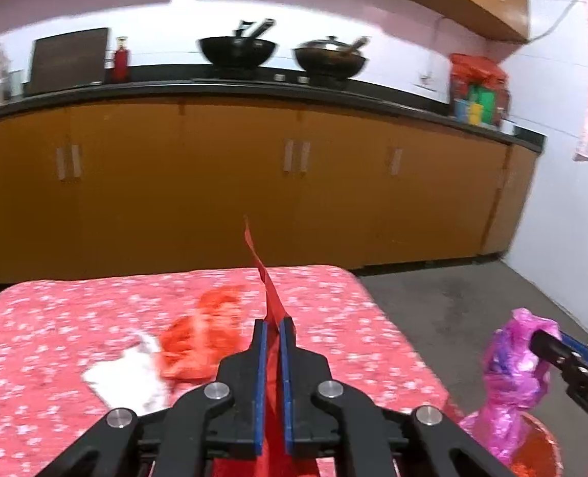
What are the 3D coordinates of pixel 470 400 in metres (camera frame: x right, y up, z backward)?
(0.583, -0.516, -0.808)

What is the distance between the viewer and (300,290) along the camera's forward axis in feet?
1.410

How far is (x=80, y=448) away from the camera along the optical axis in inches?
1.76

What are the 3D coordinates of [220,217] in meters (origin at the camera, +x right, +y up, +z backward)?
(-0.253, 0.072, -1.058)

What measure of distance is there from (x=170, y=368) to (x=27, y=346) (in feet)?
0.629

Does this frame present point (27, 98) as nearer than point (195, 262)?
Yes

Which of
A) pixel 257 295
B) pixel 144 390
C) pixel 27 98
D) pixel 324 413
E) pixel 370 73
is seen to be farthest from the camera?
pixel 370 73

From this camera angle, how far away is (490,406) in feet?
0.630

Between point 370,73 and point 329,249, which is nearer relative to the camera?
point 329,249

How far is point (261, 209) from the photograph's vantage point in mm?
1091

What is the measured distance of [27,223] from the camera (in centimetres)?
82.1

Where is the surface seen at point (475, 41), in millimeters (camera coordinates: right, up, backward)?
(1264, 1360, -1580)

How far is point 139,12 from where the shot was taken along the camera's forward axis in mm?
1047

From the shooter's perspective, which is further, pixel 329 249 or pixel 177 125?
pixel 329 249

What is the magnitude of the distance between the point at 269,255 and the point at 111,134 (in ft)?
2.335

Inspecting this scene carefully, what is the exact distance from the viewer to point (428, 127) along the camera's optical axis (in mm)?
1139

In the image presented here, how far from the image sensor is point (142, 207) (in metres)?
0.952

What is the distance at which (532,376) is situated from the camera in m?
0.174

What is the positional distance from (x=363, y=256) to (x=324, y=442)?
4.288 ft

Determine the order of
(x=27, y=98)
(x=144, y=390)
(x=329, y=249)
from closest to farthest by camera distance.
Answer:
(x=144, y=390) < (x=27, y=98) < (x=329, y=249)

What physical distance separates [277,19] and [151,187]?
104.0 cm

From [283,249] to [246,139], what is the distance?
44.1 cm
